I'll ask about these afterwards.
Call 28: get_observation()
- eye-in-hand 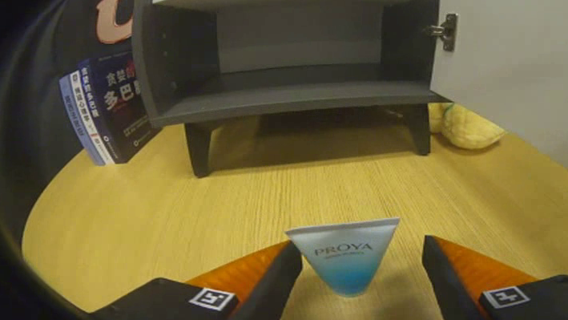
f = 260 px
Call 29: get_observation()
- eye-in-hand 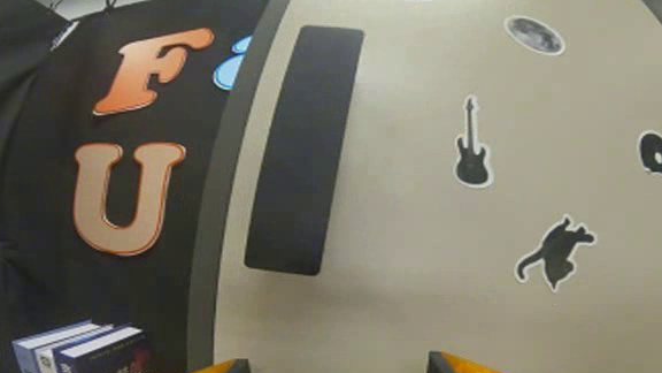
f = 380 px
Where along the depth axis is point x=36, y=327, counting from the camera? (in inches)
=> roughly 29.1 inches
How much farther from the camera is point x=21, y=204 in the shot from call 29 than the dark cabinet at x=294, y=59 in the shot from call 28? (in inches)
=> 10.2 inches
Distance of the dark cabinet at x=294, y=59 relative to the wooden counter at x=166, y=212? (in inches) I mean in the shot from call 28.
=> roughly 17.2 inches
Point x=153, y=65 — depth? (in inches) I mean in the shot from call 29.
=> roughly 33.2 inches
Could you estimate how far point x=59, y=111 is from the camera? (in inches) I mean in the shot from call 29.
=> roughly 33.7 inches
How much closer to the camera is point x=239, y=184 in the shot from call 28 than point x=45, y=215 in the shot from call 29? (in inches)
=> 17.2 inches
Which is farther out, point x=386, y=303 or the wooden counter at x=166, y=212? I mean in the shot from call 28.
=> the wooden counter at x=166, y=212
